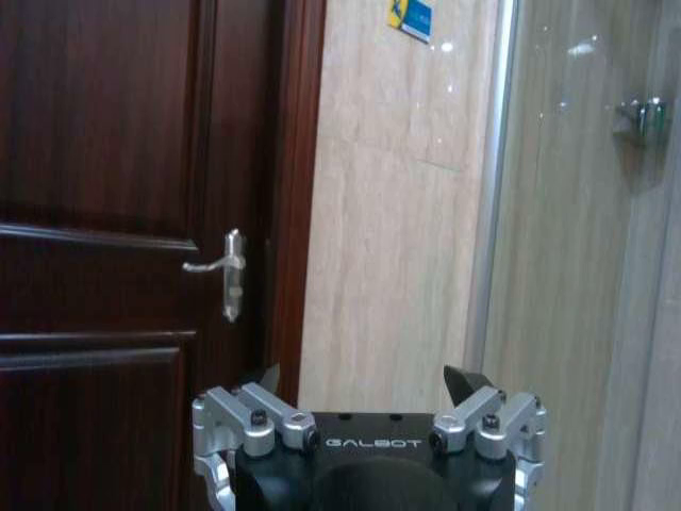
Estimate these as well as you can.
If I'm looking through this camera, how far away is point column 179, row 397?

Somewhere near 0.706 m.

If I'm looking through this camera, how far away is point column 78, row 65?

Somewhere near 0.593 m.

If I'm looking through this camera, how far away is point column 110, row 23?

Somewhere near 0.607 m.

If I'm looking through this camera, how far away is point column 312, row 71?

Somewhere near 0.671 m.

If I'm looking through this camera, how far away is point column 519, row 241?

Somewhere near 0.852 m.

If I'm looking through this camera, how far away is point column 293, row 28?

Somewhere near 0.658 m.

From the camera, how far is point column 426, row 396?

It's roughly 0.870 m from the lens.

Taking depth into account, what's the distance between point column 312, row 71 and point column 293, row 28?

About 0.069 m, straight-line.

